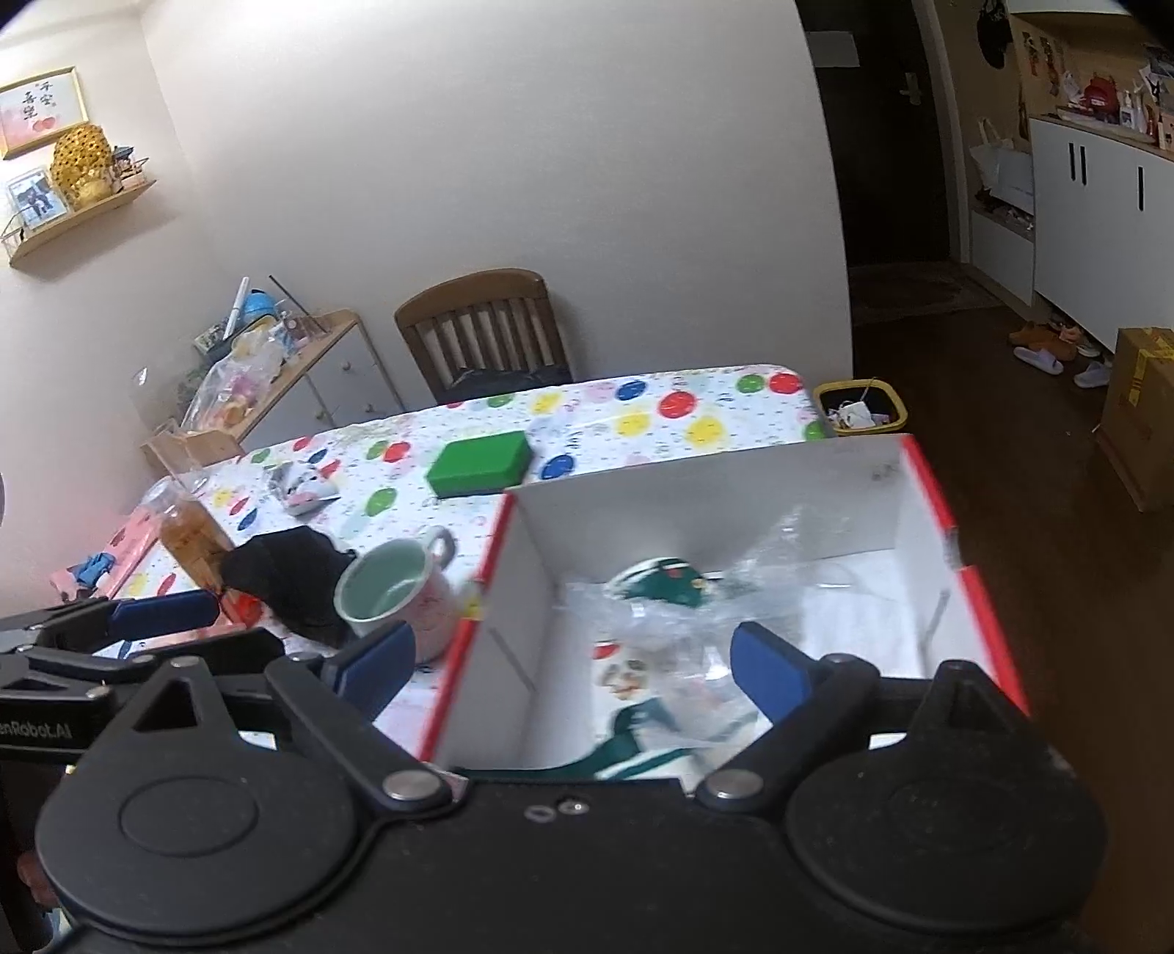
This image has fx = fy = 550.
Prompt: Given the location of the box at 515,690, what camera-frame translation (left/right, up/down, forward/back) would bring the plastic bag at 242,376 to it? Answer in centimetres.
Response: Right 66.9 cm, then down 38.3 cm, then back 66.2 cm

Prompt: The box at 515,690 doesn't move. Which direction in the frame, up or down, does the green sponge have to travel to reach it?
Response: Down

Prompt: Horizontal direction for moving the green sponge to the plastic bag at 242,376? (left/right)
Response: Left

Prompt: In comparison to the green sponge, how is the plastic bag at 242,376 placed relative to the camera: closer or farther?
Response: Farther

